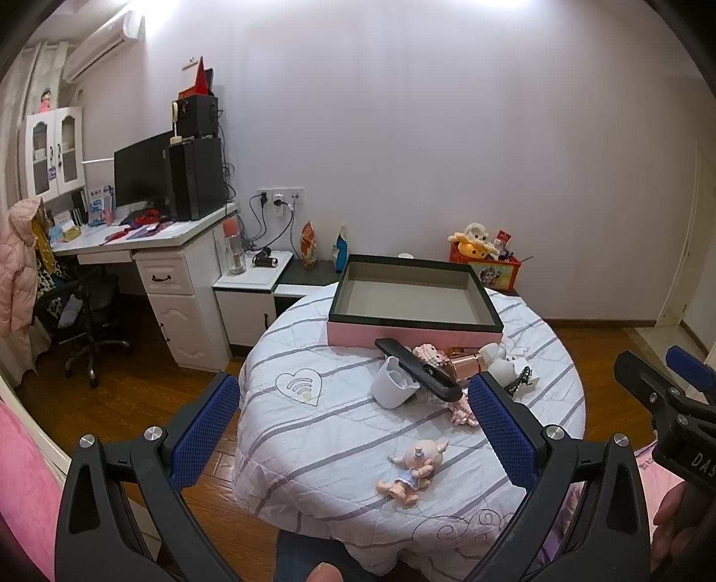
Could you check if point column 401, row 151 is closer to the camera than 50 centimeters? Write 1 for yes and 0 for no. 0
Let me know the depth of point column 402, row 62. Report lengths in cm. 95.1 centimeters
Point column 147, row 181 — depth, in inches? 45.2 inches
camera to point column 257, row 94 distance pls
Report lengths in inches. 41.7 inches
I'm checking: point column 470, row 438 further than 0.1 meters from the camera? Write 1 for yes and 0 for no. 1
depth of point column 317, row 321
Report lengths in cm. 49.4 centimeters
